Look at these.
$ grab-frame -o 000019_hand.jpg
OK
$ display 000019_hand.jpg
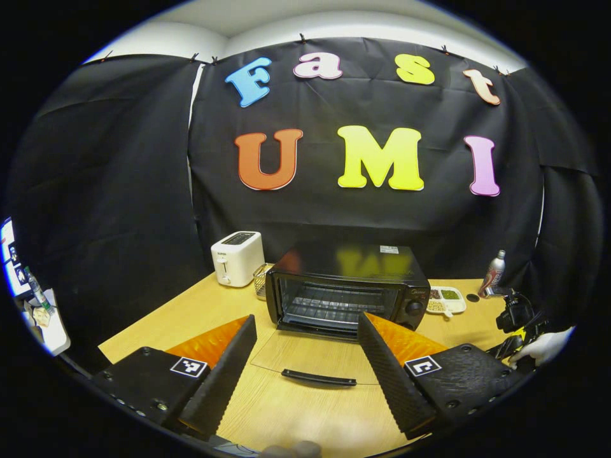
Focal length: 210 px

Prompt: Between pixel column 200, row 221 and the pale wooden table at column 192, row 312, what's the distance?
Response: approximately 60 cm

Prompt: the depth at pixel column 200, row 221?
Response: approximately 96 cm

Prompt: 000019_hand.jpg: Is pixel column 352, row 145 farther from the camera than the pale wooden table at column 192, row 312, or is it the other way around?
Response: pixel column 352, row 145

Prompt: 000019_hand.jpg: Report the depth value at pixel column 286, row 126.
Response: approximately 80 cm

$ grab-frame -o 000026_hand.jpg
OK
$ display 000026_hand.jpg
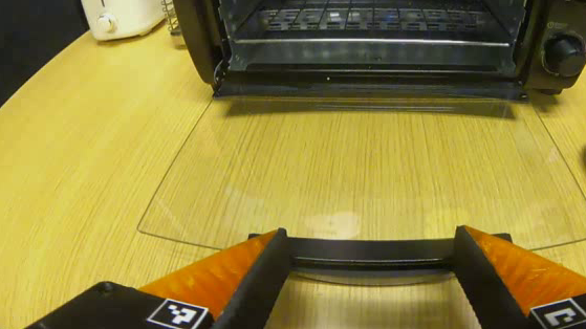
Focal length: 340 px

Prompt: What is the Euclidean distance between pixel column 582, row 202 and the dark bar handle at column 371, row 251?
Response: approximately 15 cm

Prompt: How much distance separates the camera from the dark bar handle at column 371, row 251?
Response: approximately 18 cm

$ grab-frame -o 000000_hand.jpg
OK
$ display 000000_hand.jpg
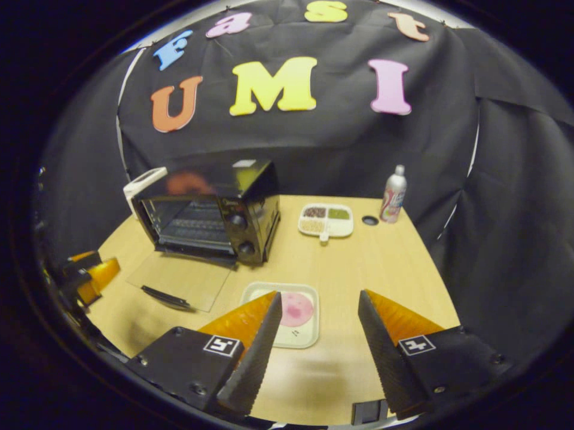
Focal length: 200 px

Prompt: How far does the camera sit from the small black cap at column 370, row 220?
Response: approximately 55 cm

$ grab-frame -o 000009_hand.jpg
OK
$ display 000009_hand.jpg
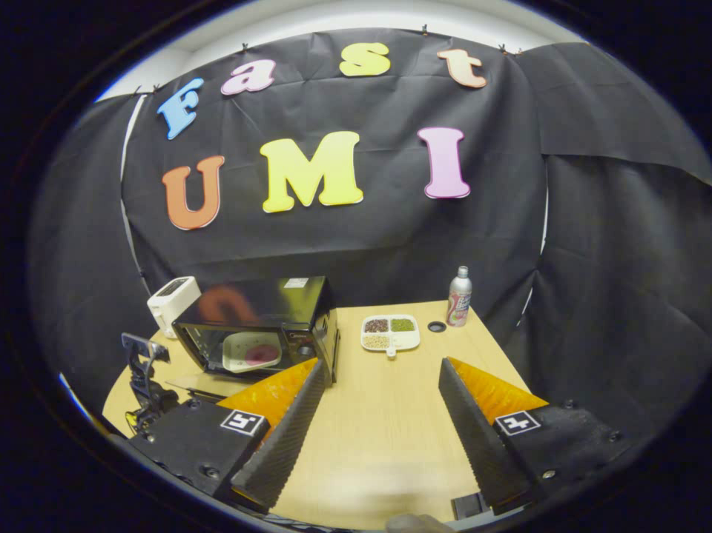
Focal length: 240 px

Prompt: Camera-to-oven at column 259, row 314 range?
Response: approximately 43 cm

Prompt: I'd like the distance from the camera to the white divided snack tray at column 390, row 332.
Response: approximately 62 cm

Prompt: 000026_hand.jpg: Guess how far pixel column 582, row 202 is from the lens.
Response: approximately 17 cm

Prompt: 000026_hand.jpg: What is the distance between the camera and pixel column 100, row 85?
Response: approximately 37 cm

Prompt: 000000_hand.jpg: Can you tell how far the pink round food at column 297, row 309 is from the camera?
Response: approximately 32 cm

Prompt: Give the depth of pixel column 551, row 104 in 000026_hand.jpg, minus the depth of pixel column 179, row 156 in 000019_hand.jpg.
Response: -57 cm

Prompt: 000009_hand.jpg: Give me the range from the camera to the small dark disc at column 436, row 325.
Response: approximately 64 cm

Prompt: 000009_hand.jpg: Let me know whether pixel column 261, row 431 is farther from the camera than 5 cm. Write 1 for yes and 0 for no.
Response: 1

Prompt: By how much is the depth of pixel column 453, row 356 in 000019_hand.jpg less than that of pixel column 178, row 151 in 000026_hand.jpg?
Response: 22 cm

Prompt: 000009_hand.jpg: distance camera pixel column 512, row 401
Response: approximately 7 cm

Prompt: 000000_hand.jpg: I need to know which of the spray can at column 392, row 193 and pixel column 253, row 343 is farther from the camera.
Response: the spray can at column 392, row 193

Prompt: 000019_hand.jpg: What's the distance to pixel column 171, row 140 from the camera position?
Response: approximately 74 cm

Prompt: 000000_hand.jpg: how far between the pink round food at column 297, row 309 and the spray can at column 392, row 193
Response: approximately 43 cm

